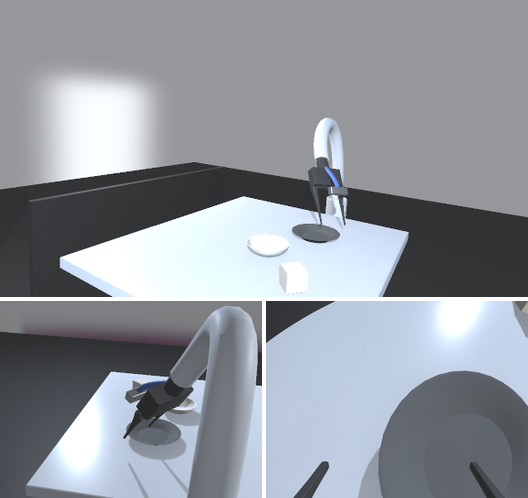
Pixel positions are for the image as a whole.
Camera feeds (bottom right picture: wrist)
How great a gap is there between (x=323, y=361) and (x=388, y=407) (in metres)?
0.078

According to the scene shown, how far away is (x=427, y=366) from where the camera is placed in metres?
0.160

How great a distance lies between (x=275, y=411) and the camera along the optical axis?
0.429ft

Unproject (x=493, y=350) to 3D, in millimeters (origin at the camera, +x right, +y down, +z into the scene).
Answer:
(114, -58, 178)

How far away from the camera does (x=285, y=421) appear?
12.9cm

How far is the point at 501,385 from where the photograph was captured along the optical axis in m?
0.137

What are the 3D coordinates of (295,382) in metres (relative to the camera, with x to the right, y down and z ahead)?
(-0.096, -0.016, 0.143)

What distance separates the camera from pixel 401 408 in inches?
4.77

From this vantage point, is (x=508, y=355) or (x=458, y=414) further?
(x=508, y=355)

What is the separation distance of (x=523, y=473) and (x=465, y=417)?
77mm

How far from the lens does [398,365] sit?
158 mm

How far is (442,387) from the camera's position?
0.440 ft

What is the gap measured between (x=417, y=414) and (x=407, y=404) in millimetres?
11

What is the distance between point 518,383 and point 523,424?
58 mm

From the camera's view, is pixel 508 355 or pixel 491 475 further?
pixel 508 355

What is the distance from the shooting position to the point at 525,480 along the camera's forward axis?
110 millimetres

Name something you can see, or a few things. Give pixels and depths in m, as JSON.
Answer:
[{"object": "plate", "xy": [446, 450], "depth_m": 0.126}]
